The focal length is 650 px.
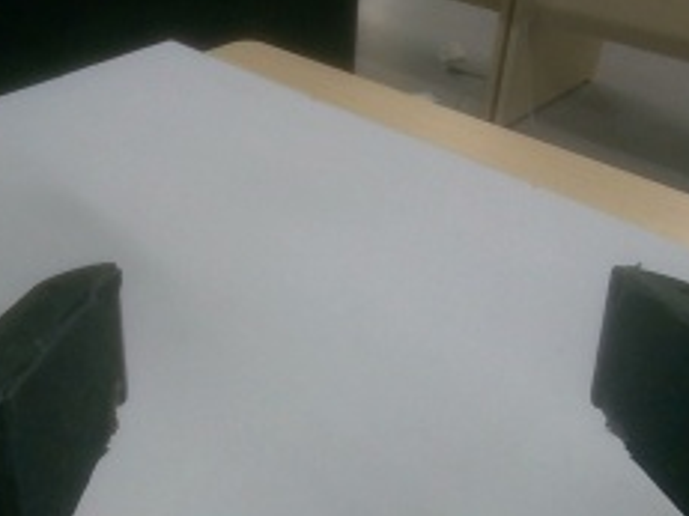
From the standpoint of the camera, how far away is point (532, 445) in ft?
0.883

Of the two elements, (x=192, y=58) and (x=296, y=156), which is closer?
(x=296, y=156)

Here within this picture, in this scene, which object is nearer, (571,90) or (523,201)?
(523,201)

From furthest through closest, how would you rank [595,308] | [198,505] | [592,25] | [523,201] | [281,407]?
[592,25]
[523,201]
[595,308]
[281,407]
[198,505]

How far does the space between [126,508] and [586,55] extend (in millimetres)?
2160

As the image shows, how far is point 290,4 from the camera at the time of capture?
1540mm

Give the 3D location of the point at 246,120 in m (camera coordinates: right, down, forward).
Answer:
(-0.076, -0.105, 0.490)

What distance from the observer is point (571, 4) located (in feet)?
5.326

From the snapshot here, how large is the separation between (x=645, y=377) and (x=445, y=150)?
1.257ft

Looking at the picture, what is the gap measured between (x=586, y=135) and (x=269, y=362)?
1.793 meters

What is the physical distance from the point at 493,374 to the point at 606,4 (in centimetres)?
153.1

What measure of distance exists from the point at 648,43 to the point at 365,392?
1551mm

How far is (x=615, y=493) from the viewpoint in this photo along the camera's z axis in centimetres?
25.4

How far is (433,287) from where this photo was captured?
1.137 ft

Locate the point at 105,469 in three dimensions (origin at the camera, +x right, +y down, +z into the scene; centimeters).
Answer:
(-9.5, 8.4, 25.0)

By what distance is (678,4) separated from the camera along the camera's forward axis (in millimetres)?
1476

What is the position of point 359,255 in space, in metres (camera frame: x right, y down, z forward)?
(0.008, -0.002, 0.368)

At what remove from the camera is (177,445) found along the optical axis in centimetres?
26.1

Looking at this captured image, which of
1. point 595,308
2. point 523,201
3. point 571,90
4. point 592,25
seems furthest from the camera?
point 571,90

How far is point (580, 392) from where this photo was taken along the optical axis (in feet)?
0.963

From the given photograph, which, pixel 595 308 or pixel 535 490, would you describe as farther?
pixel 595 308

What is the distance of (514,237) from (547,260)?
0.025m

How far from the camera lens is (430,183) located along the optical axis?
1.411 feet
